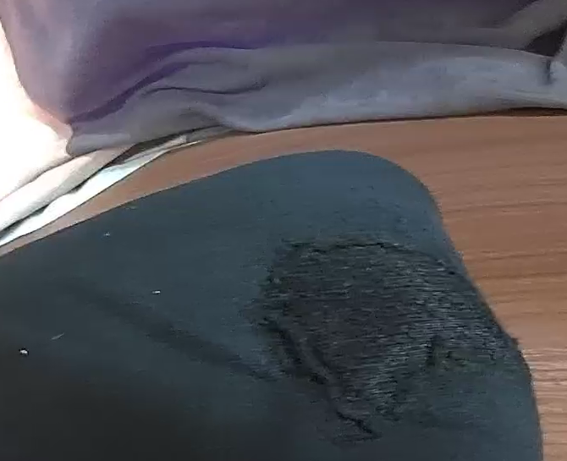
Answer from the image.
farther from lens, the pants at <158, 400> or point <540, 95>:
Point <540, 95>.
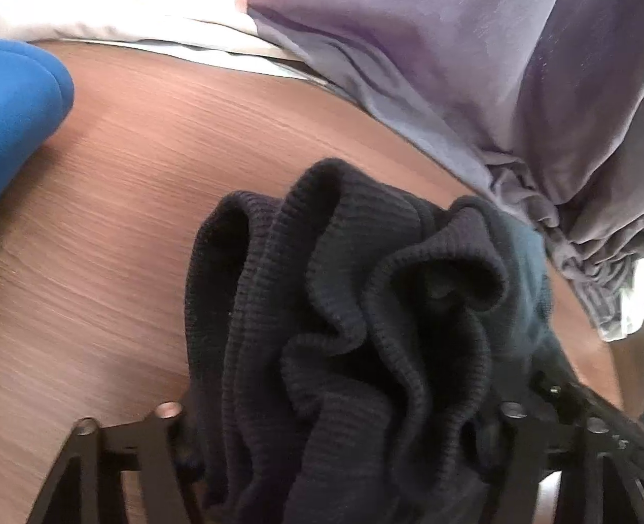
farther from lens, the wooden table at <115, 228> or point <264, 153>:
Point <264, 153>.
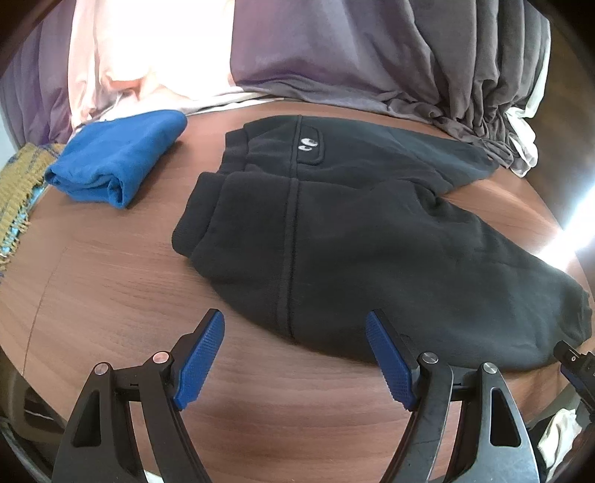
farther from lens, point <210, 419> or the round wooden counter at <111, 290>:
The round wooden counter at <111, 290>.
